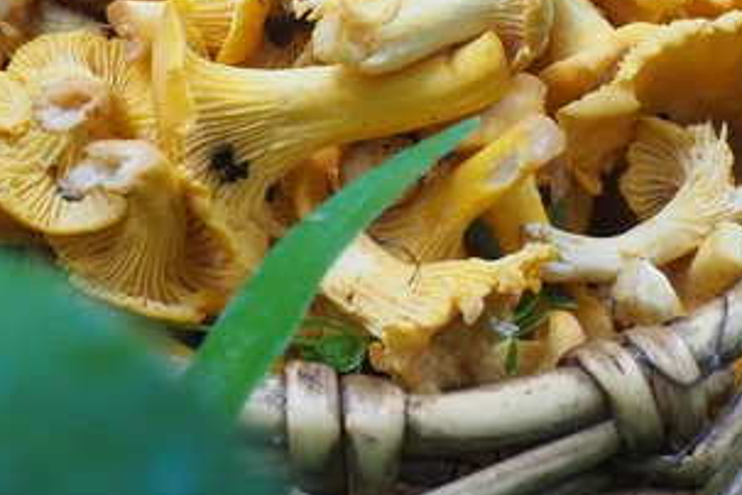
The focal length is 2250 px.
| the green leaf at [299, 278] range from camera (centimeters) | 35.3 |
| farther object (the pile of mushrooms at [297, 47] | the point at [588, 373]) | pile of mushrooms at [297, 47] |
| the chanterelle mushroom at [292, 116] depth estimate (centimeters) | 48.5 |
| the point at [373, 295] observed depth (centimeters) | 46.1 |
| distance from camera to the point at [400, 307] (centimeters) | 45.6 |
| range to the point at [701, 361] (centimeters) | 44.5 |
